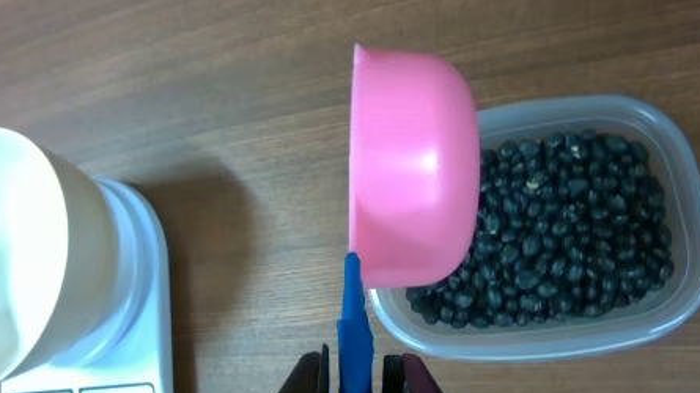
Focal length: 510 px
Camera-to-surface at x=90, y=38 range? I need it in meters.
0.469 m
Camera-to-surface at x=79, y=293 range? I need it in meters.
0.312 m
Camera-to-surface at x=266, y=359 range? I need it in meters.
0.357 m
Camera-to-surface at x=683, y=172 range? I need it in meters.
0.224 m
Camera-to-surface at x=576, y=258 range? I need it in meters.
0.254 m
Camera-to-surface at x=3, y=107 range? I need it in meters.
0.493 m
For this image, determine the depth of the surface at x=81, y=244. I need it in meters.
0.310 m
